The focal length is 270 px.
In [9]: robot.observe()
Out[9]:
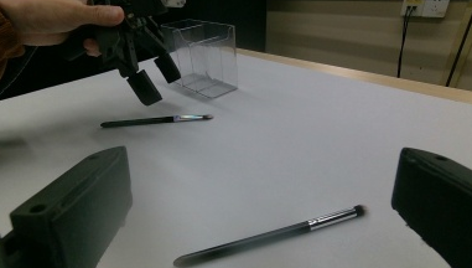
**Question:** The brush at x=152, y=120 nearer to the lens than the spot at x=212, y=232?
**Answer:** no

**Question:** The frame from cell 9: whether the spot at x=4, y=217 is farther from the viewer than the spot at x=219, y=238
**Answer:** yes

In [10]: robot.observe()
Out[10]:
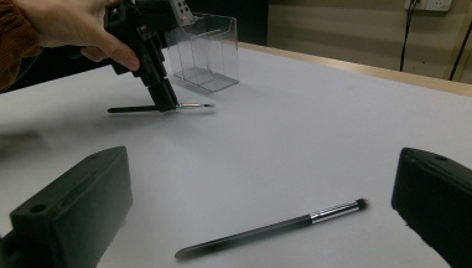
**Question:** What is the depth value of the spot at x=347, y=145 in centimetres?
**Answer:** The camera sees the spot at x=347, y=145 at a depth of 28.3 centimeters.

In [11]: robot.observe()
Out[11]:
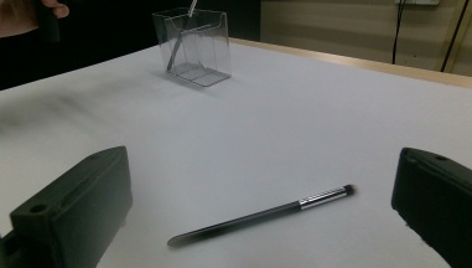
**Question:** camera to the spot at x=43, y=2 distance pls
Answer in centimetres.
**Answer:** Measured from the camera, the spot at x=43, y=2 is 36.0 centimeters away.

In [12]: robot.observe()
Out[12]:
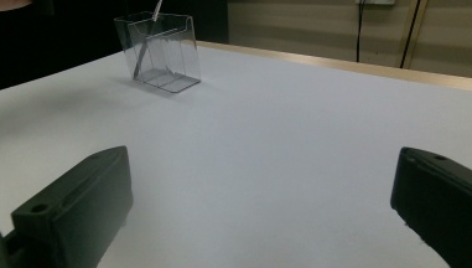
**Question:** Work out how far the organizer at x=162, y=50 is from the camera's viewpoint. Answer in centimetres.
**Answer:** In this image, the depth of the organizer at x=162, y=50 is roughly 37.5 centimeters.

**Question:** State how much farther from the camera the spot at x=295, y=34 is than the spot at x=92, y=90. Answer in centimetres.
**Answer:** From the camera, the spot at x=295, y=34 is more distant than the spot at x=92, y=90 by 113.3 centimeters.

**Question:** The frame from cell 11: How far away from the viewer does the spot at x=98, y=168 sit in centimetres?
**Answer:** The depth of the spot at x=98, y=168 is 7.3 centimeters.

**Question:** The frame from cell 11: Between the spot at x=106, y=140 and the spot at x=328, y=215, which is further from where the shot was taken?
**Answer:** Out of the spot at x=328, y=215 and the spot at x=106, y=140, the one further from the camera is the spot at x=106, y=140.

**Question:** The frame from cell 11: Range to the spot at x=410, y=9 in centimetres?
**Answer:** The estimated depth of the spot at x=410, y=9 from the camera is 125.4 centimeters.

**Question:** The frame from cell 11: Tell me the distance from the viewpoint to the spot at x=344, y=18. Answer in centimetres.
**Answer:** The spot at x=344, y=18 lies at roughly 145.1 centimeters from the camera.

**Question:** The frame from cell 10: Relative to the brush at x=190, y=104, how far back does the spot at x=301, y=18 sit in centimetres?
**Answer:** The difference in camera distance, the spot at x=301, y=18 minus the brush at x=190, y=104, is 124.1 centimeters.

